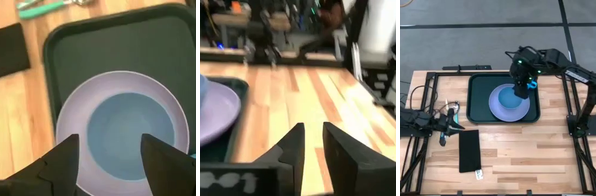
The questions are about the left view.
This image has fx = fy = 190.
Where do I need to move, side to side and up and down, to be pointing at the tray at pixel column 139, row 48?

9.5 cm right, then 3.0 cm up.

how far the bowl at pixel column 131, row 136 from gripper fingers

28.4 cm.

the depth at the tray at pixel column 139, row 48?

43.2 cm.

